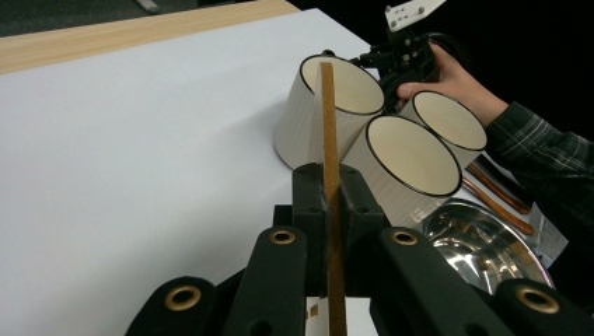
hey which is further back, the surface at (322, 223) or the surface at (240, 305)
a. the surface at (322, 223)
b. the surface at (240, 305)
a
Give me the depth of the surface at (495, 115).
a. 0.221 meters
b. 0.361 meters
b
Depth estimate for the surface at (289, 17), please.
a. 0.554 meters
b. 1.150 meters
a
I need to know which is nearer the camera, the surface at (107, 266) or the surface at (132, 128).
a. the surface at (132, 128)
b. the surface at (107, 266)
b
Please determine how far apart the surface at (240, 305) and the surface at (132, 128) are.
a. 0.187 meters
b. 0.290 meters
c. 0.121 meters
b
